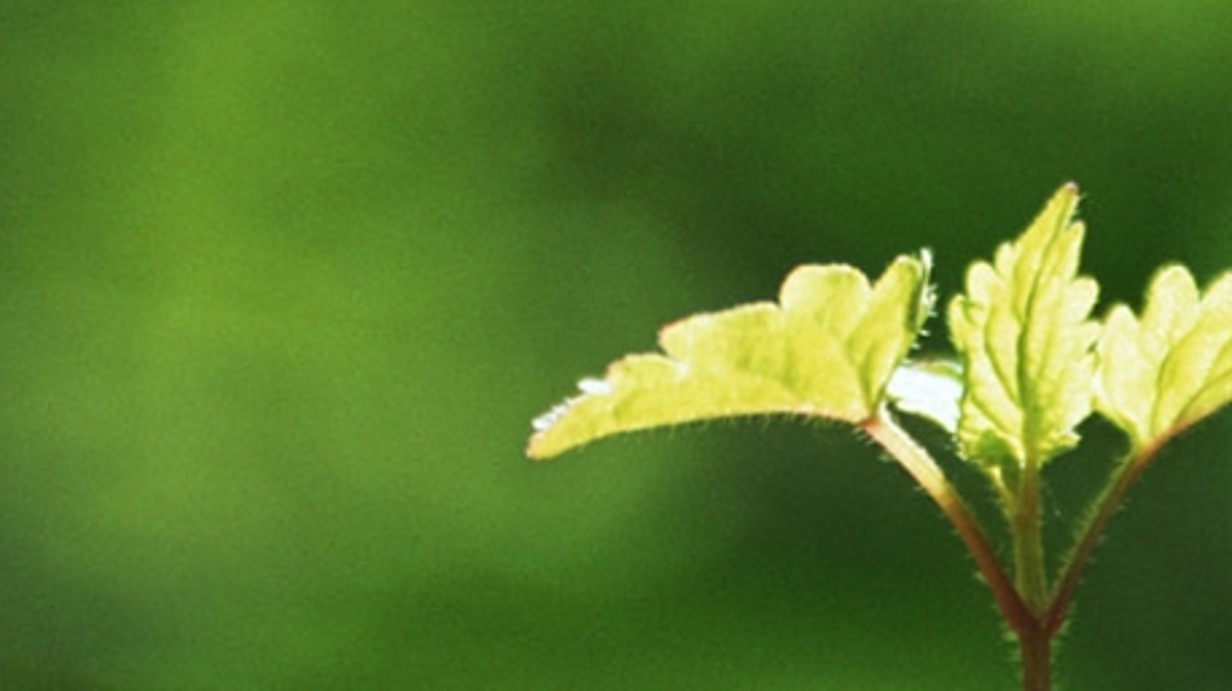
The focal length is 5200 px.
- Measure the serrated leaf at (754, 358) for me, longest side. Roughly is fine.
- ~17 mm
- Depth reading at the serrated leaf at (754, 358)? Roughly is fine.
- ~211 mm
